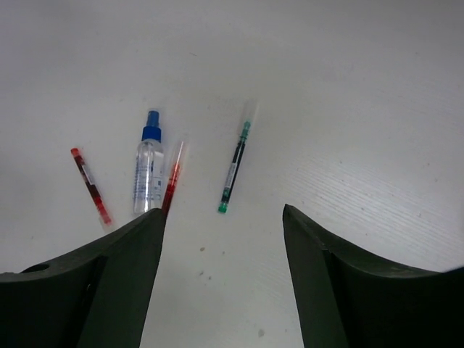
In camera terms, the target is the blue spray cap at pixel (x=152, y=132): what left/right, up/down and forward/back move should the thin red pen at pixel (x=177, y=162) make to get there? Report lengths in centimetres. Left by 2.9 cm, up by 3.6 cm, back by 0.8 cm
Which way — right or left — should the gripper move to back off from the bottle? Right
